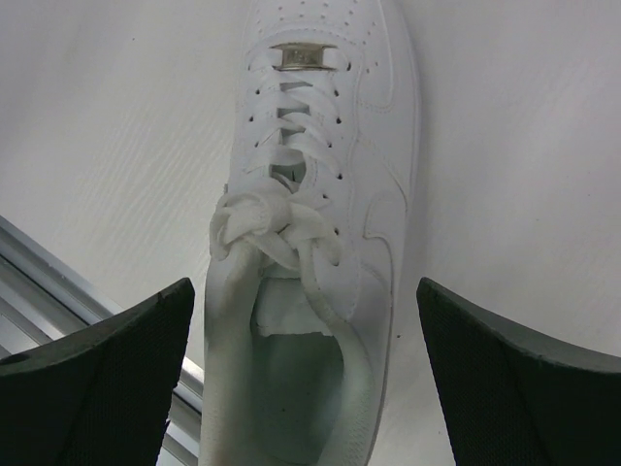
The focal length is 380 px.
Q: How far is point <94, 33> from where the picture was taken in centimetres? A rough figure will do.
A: 26 centimetres
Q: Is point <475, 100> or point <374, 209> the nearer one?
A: point <374, 209>
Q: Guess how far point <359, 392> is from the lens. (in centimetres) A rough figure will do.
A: 14 centimetres
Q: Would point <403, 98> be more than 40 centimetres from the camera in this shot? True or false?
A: false
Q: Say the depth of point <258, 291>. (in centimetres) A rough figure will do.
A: 14 centimetres
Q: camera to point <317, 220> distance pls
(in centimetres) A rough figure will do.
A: 13 centimetres
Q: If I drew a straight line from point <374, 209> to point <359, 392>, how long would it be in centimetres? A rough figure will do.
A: 7 centimetres
